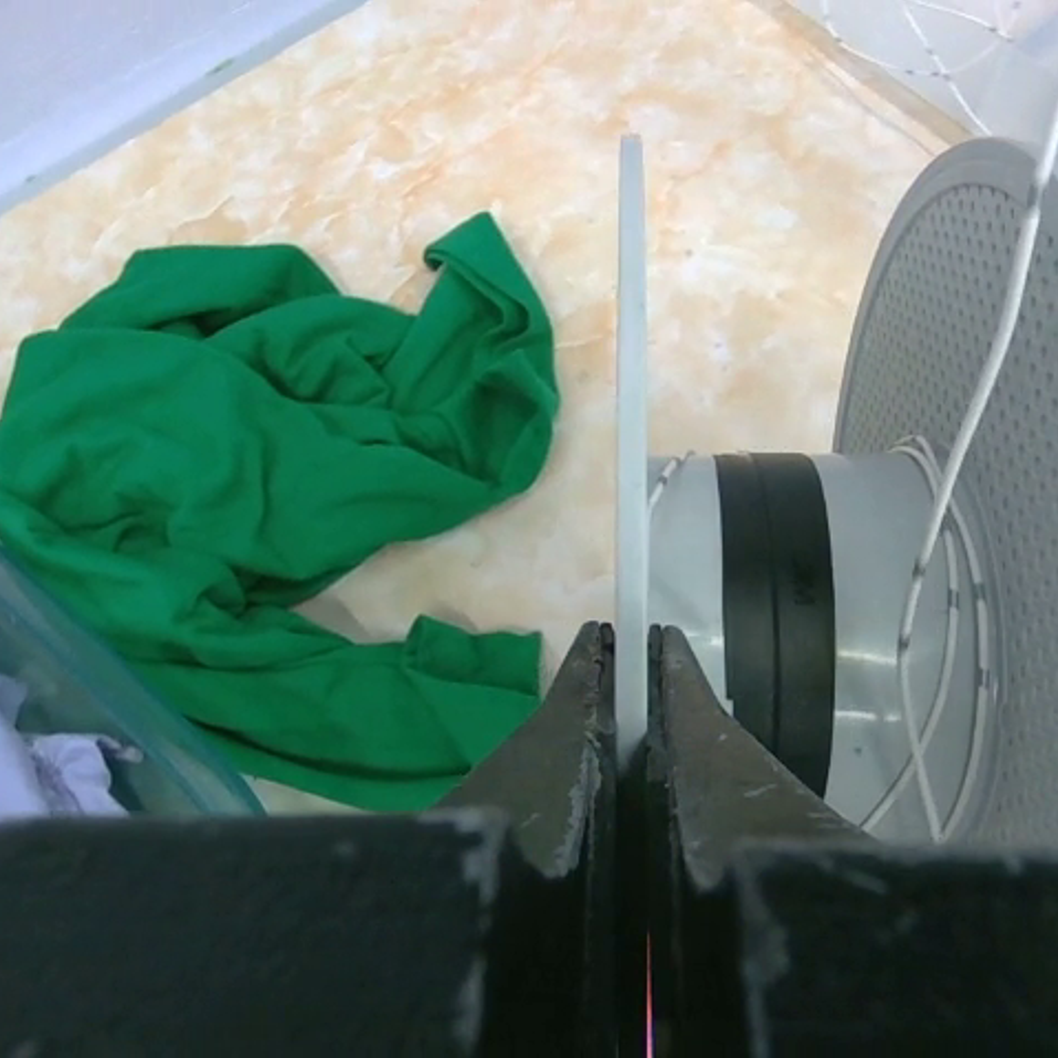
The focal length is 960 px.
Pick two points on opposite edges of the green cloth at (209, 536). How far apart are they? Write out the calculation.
True size ≈ 16.9 cm
Endpoints: (18, 556), (491, 507)
Size in the image = sqrt((491 - 18)^2 + (556 - 507)^2) = 476 px
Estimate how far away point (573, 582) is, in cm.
40.9
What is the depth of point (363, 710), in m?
0.366
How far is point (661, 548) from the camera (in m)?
0.162
